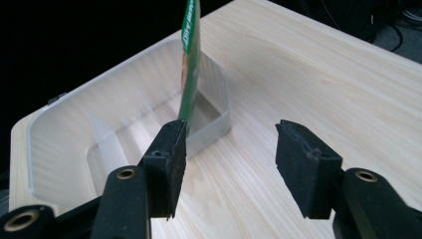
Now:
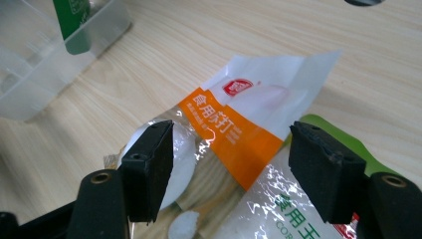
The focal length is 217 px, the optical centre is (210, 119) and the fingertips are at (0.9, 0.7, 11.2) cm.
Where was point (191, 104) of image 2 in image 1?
out of view
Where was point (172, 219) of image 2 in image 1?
out of view
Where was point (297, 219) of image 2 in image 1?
out of view
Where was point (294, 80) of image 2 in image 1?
out of view
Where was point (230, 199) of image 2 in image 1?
out of view
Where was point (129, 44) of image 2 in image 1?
[224, 152]
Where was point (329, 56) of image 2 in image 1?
out of view
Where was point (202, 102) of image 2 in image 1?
out of view
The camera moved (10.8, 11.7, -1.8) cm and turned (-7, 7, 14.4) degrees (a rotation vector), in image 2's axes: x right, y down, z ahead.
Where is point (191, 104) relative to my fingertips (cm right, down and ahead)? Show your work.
Same point in image 1: out of view, so can't triangulate
Depth ≈ 21.6 cm
Right of the camera = (x − centre x) × depth ÷ focal length = (191 − 210) × 21.6 ÷ 217 = -1.9 cm
Down from the camera = (y − centre y) × depth ÷ focal length = (104 − 119) × 21.6 ÷ 217 = -1.5 cm
From the fingertips = (right, down, depth) − fingertips = (-1.9, -1.5, 21.6) − (0.9, 0.7, 11.2) = (-2.8, -2.2, 10.4) cm
Would closing now pinch that exact spot? no
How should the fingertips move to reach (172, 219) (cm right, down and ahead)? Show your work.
Same point in image 1: out of view, so can't triangulate
Depth ≈ 15.0 cm
Right of the camera = (x − centre x) × depth ÷ focal length = (172 − 210) × 15.0 ÷ 217 = -2.6 cm
Down from the camera = (y − centre y) × depth ÷ focal length = (219 − 119) × 15.0 ÷ 217 = 6.9 cm
From the fingertips = (right, down, depth) − fingertips = (-2.6, 6.9, 15.0) − (0.9, 0.7, 11.2) = (-3.5, 6.2, 3.8) cm
Would closing now pinch that exact spot? no
